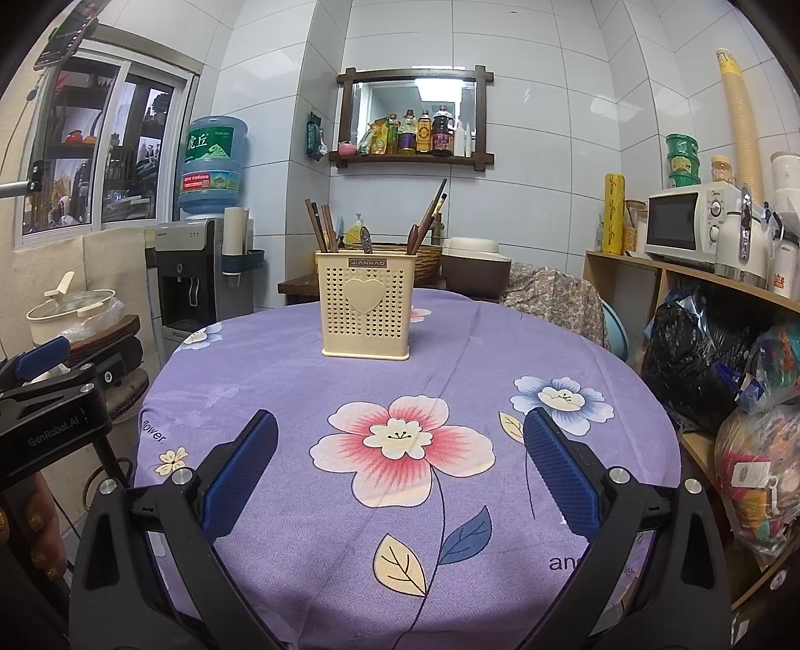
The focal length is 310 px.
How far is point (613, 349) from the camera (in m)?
1.01
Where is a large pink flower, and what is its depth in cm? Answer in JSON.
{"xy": [393, 448], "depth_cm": 26.4}
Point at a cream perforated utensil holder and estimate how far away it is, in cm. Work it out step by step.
Position in the image: (365, 292)
Endpoints: (320, 302), (410, 307)
Span in the image = sqrt((410 - 320)**2 + (307 - 302)**2) = 90 px
True span ~ 13.0 cm
Depth = focal length * true span / span in the image = 310 * 13.0 / 90 = 44.8 cm
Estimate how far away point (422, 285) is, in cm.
110.7
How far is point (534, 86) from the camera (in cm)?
108.0
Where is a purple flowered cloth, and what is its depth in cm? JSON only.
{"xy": [401, 520], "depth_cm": 18.5}
